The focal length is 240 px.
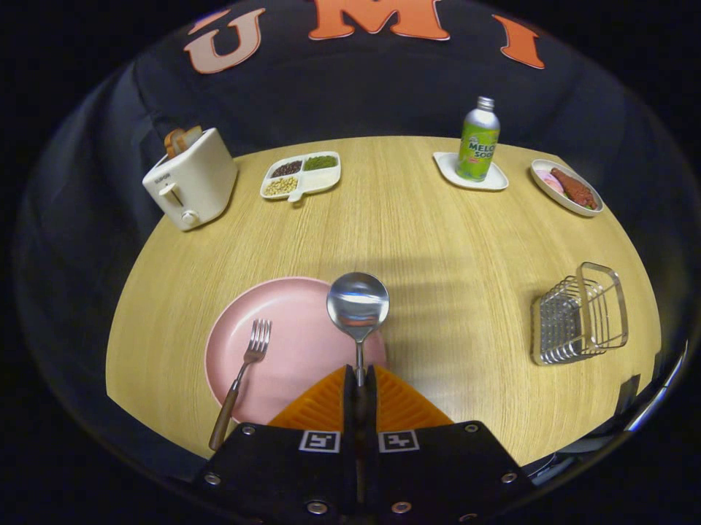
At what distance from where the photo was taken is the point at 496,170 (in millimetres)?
410

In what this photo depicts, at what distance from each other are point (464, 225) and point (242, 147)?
31.30 inches

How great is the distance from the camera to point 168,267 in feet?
1.215

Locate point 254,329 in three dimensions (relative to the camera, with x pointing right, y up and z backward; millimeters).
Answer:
(-118, -92, -266)

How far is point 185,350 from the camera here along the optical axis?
26.6 centimetres

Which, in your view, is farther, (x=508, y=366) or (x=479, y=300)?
(x=479, y=300)

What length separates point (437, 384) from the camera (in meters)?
0.210

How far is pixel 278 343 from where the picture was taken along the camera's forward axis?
0.256m

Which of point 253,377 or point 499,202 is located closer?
point 253,377

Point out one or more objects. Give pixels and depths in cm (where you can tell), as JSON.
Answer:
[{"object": "wooden table", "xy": [443, 240], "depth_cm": 32.6}, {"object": "fork", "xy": [229, 399], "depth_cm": 18.8}, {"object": "pink plate", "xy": [296, 321], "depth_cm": 26.9}, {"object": "wire cutlery holder", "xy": [577, 314]}, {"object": "spoon", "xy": [358, 310], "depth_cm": 14.4}]

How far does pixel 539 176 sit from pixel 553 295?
0.338 meters

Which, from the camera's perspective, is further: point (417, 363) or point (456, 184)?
point (456, 184)

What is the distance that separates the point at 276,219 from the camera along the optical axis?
0.399 metres

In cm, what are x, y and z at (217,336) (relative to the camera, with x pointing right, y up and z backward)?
(-16.3, -10.1, -24.7)

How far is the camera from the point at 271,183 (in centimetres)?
44.1

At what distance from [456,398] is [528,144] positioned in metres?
0.845

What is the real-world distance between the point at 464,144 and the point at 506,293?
1.000 ft

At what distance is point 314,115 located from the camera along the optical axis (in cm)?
58.2
